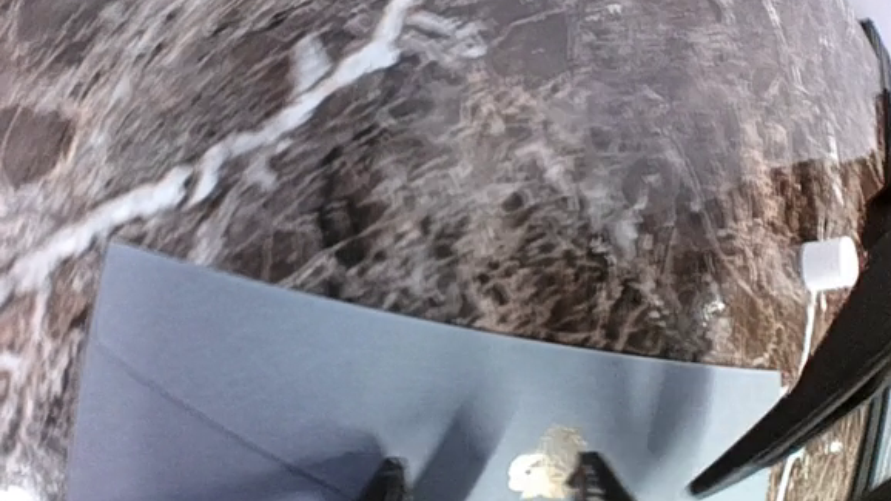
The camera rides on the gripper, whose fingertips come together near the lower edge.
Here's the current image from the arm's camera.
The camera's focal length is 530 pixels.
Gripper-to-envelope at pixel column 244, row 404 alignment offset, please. 4.4 centimeters to the left and 2.0 centimeters up
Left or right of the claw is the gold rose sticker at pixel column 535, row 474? right
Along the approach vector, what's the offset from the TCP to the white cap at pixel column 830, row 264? 11.1 centimeters
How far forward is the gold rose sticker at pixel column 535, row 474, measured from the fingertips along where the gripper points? 1.3 centimeters
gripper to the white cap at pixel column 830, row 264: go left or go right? right
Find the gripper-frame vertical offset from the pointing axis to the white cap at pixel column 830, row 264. 2.3 centimeters down
